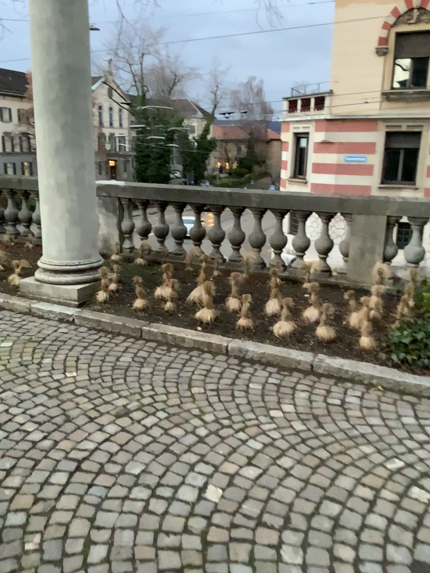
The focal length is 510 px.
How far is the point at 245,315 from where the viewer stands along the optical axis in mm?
4447

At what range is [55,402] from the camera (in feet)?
10.4

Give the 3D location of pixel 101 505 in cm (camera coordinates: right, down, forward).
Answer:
(-51, 98, 229)

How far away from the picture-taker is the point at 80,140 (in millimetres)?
4692

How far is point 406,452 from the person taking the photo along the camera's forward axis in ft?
9.11

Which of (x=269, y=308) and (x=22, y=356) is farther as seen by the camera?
(x=269, y=308)

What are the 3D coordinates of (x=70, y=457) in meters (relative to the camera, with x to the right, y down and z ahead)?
(-0.75, 0.88, 2.63)

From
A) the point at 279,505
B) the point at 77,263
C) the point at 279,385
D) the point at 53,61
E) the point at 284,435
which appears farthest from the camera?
the point at 77,263

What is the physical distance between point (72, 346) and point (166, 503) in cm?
200

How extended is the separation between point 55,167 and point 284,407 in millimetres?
3084

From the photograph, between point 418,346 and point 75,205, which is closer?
point 418,346

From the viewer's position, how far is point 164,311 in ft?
15.1

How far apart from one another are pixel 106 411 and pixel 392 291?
2731 mm

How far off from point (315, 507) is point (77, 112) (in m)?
3.86

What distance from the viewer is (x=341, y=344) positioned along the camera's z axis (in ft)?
12.8

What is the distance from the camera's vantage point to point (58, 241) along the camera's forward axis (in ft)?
16.2

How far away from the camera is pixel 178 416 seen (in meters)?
3.06

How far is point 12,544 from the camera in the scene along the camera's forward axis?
2062 millimetres

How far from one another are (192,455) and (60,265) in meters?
2.87

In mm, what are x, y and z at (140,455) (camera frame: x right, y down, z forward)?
(-392, 882, 2671)

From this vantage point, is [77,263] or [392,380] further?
[77,263]

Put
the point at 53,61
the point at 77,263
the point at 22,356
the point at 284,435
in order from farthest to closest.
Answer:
the point at 77,263
the point at 53,61
the point at 22,356
the point at 284,435

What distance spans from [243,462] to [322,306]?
7.09ft
